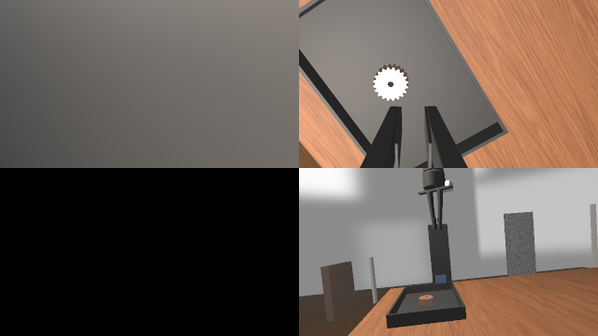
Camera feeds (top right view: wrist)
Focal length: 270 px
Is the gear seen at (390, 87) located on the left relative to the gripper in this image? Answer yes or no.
Yes
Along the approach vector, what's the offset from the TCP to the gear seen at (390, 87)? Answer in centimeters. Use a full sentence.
The along-axis distance from the fingertips to the gear seen at (390, 87) works out to 18.7 cm.
